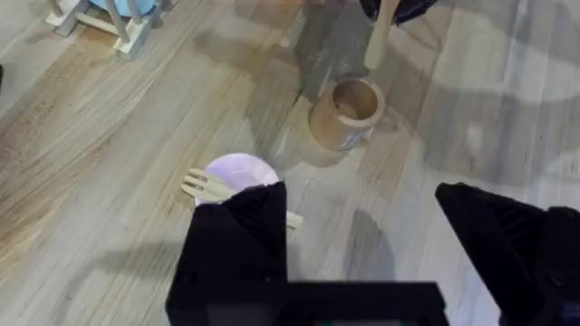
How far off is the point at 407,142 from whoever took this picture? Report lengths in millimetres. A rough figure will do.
368 mm

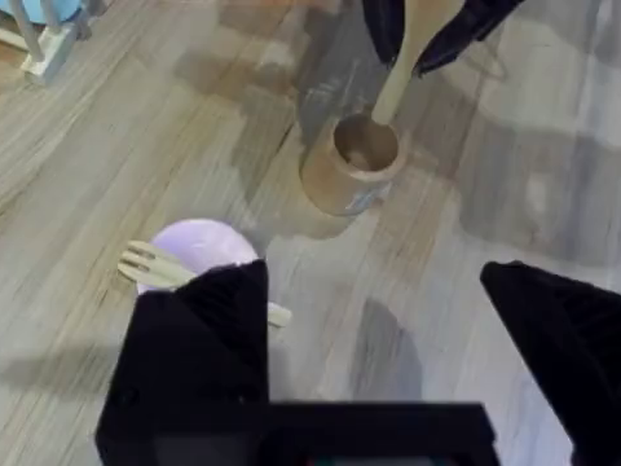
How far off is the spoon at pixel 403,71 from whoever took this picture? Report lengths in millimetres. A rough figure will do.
246 mm

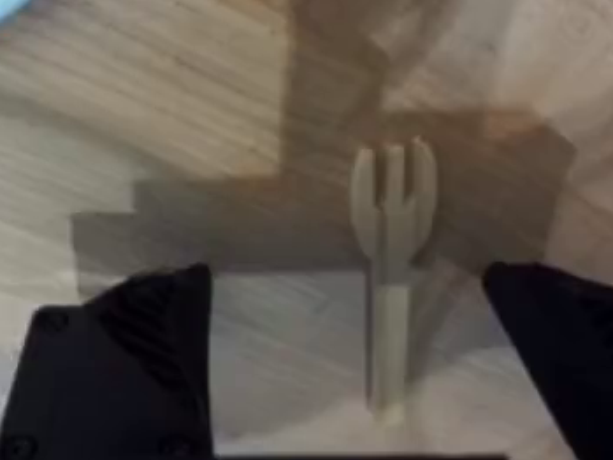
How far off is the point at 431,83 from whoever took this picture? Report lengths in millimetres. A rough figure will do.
186 mm

